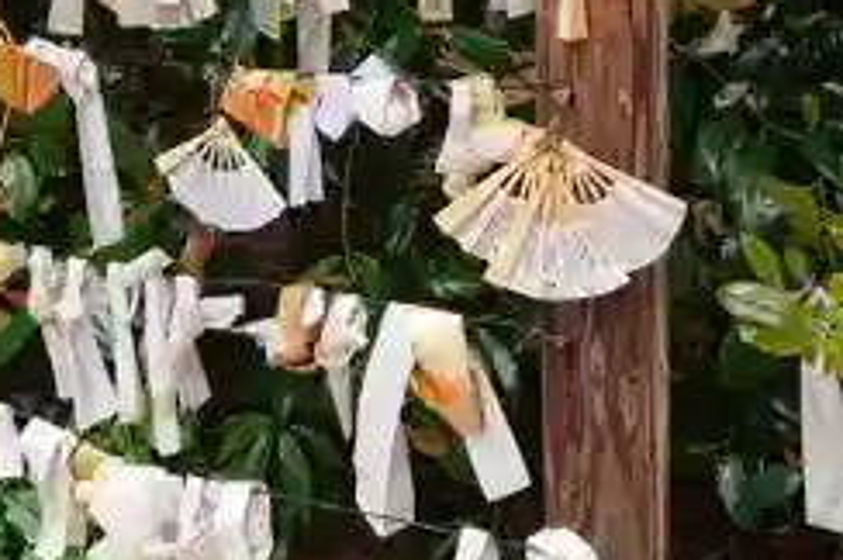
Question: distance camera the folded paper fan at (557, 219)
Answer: Around 1.6 metres.

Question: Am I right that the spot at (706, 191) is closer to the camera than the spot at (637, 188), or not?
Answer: no

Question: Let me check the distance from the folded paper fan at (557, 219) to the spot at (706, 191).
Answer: It's about 0.3 metres.

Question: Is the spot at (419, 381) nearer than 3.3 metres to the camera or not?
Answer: yes

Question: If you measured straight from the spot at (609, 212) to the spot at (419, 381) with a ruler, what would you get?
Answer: The distance is about 0.2 metres.

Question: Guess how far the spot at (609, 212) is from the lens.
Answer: Close to 1.5 metres.

